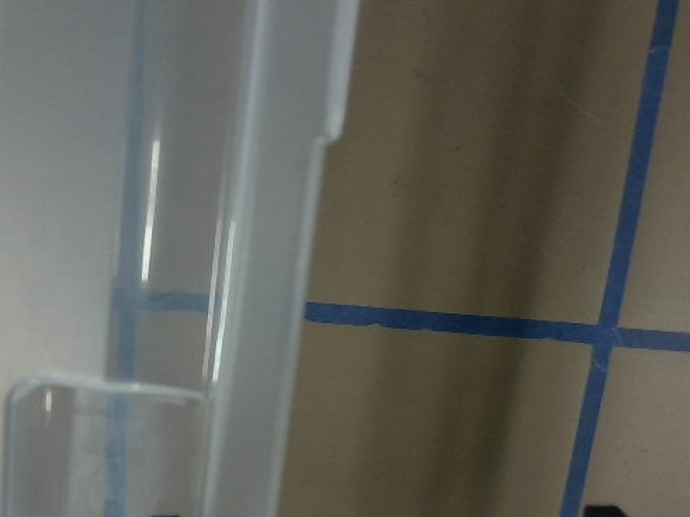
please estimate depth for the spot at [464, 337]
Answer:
0.321 meters
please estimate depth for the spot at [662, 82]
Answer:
0.305 meters
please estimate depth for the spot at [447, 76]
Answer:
0.299 meters
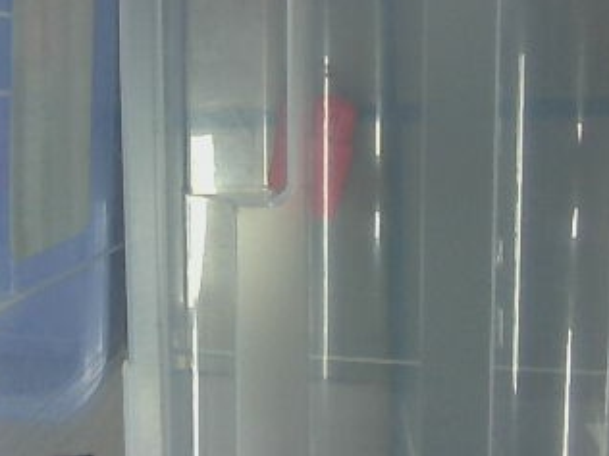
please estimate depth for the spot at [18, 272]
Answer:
0.347 meters
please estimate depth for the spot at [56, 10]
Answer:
0.355 meters
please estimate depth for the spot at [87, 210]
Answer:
0.406 meters
